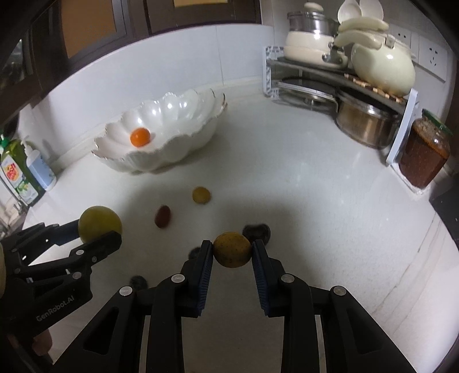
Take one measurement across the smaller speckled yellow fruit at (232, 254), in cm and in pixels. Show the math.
True size ~ 2.5 cm
Edge pixels: (232, 231), (232, 267)
Size in the image = 267 - 231 = 36 px
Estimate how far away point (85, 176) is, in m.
0.317
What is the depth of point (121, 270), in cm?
17.5
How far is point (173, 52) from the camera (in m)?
0.331
